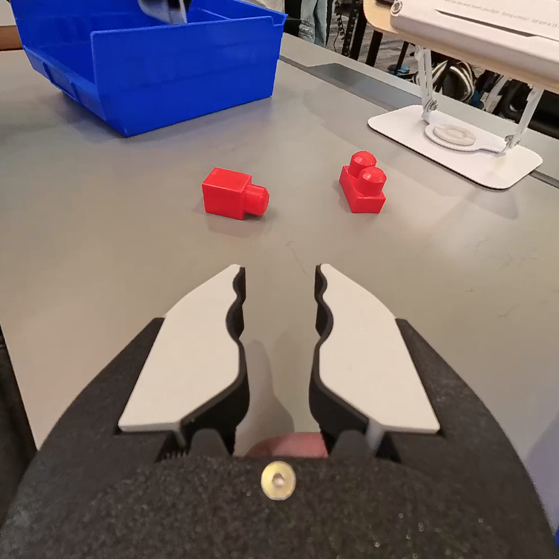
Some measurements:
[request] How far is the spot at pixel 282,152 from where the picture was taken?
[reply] 369mm, roughly.
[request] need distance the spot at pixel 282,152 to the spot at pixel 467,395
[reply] Best guess: 361mm.
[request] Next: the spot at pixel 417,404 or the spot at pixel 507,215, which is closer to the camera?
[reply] Closer: the spot at pixel 417,404
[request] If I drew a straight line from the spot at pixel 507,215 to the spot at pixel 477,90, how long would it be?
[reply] It's about 2474mm.
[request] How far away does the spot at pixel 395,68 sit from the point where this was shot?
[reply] It's roughly 3108mm from the lens.
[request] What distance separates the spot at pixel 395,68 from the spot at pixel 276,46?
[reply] Estimated: 3546mm.
